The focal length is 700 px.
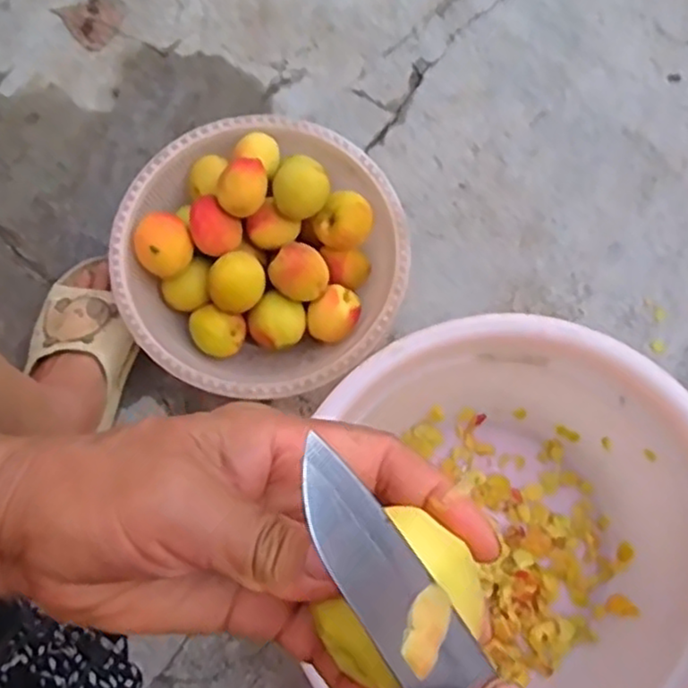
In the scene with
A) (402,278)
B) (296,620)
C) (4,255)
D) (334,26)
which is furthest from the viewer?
(334,26)

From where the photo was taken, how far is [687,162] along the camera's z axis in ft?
2.56

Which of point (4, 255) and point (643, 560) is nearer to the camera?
point (643, 560)

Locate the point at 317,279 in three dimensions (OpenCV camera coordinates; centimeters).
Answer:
(-2.6, -6.0, 65.2)

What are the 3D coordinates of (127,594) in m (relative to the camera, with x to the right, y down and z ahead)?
(-0.069, 0.080, 0.215)

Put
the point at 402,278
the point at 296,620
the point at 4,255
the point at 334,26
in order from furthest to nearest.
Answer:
the point at 334,26, the point at 4,255, the point at 402,278, the point at 296,620

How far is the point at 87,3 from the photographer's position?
80.6 centimetres

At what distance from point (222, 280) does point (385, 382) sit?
18.3cm

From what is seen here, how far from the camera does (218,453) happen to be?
0.22 metres

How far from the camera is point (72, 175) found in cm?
74.7

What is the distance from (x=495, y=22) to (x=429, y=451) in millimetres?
498

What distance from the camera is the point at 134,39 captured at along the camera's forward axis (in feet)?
2.60

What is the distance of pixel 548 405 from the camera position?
2.213 ft

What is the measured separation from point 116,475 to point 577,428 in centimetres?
56.2

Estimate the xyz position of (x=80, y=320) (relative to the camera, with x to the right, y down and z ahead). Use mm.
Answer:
(-253, -22, 656)

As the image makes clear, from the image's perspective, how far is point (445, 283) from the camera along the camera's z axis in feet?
2.42

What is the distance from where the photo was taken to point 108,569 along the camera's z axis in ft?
0.64

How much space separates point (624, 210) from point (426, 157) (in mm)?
219

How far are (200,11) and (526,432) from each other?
59.5 centimetres

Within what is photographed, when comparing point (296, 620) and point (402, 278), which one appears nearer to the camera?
point (296, 620)

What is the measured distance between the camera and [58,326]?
0.65 metres

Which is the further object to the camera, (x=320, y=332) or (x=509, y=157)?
(x=509, y=157)

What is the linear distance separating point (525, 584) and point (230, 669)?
0.944 feet
